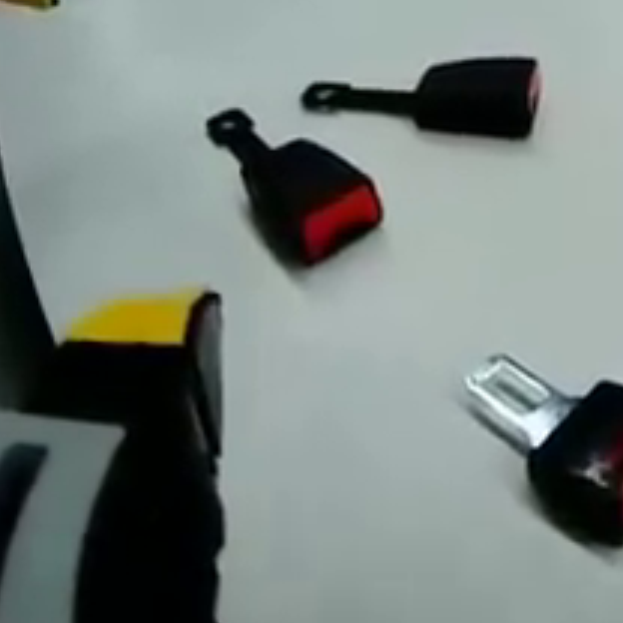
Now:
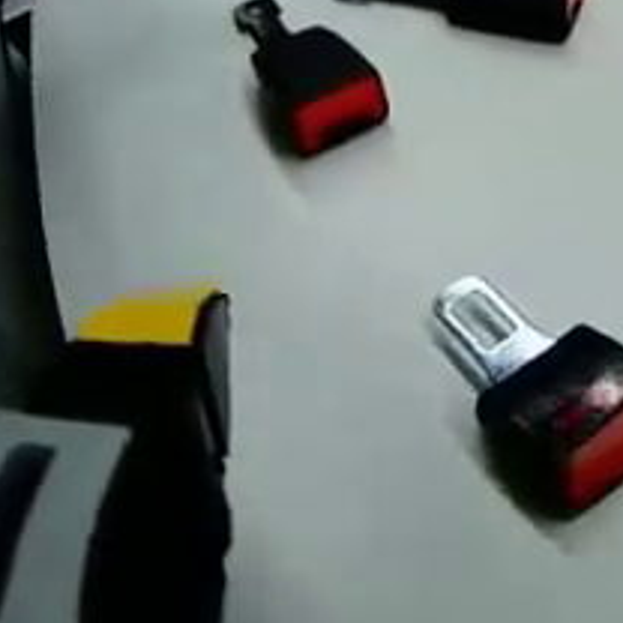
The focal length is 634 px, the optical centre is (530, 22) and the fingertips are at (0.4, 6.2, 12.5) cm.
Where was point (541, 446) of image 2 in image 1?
[594, 484]
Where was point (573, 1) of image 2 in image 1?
[532, 98]
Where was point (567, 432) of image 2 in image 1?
[615, 469]
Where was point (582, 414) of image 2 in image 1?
out of view
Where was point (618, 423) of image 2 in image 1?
out of view
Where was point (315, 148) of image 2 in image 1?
[320, 255]
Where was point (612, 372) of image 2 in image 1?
out of view
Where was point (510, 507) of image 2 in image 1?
[567, 542]
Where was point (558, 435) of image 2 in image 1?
[607, 473]
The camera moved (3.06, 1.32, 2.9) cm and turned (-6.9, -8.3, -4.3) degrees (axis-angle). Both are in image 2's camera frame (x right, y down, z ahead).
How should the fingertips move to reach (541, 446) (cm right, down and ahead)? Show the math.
In image 1: (594, 484)
Lens distortion: large, but it has little effect on this depth
Corrected for the turn = (594, 484) rotated by (6.9, 8.3, 4.3) degrees = (650, 390)
Disparity in x = 650 - 541 = 109 px
Pixels from centre = 650 - 530 = 120 px
Depth = (focal length * move right - pixels from centre * move ahead) / disparity = (634 * 3.06 - 120 * 2.9) / 109 = (1940.04 - 348) / 109 = 1592.04 / 109 = 14.6 cm
Right of the camera ≈ 0.3 cm
Down from the camera ≈ 11.6 cm
From the fingertips = (right, down, depth) - fingertips = (0.3, 11.6, 14.6) - (0.4, 6.2, 12.5) = (-0.1, 5.4, 2.1) cm
Between the fingers? no
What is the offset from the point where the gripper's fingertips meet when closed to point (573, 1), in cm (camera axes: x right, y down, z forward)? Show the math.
In image 1: (532, 98)
Lens distortion: small
Corrected for the turn = (532, 98) rotated by (6.9, 8.3, 4.3) degrees = (621, 25)
Disparity in x = 621 - 573 = 48 px
Pixels from centre = 621 - 530 = 91 px
Depth = (focal length * move right - pixels from centre * move ahead) / disparity = (634 * 3.06 - 91 * 2.9) / 48 = (1940.04 - 263.9) / 48 = 1676.14 / 48 = 34.9 cm
Right of the camera = (x - centre x) * depth / focal length = (573 - 530) * 34.9 / 634 = 2.4 cm
Down from the camera = (y - centre y) * depth / focal length = (1 - 22) * 34.9 / 634 = -1.2 cm
From the fingertips = (right, down, depth) - fingertips = (2.4, -1.2, 34.9) - (0.4, 6.2, 12.5) = (2.0, -7.4, 22.4) cm
Between the fingers? no
